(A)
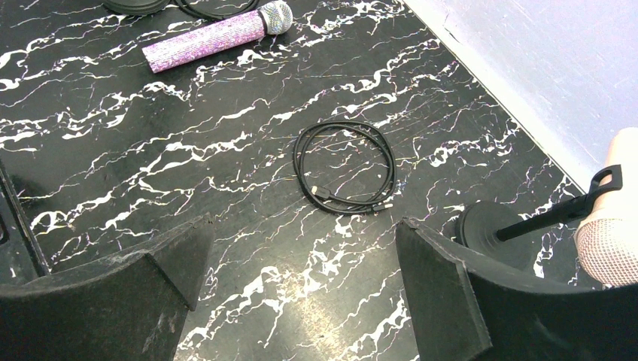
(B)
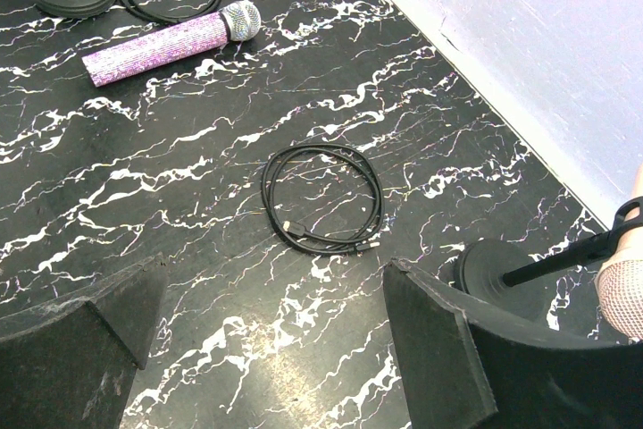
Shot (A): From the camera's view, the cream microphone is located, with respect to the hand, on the right.
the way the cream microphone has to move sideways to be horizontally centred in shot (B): left.
